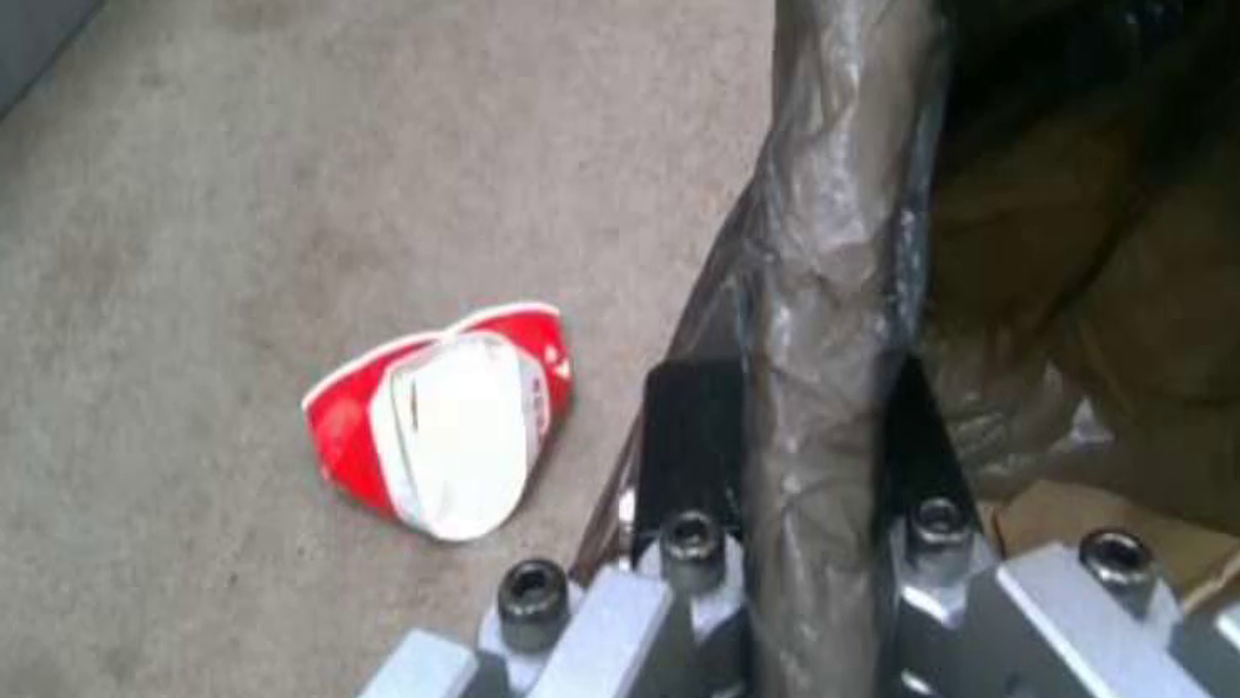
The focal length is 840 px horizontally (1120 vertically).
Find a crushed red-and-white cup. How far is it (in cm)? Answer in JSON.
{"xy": [433, 425], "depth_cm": 48.5}
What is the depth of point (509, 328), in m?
0.54
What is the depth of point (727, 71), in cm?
75.4
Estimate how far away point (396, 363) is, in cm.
48.5
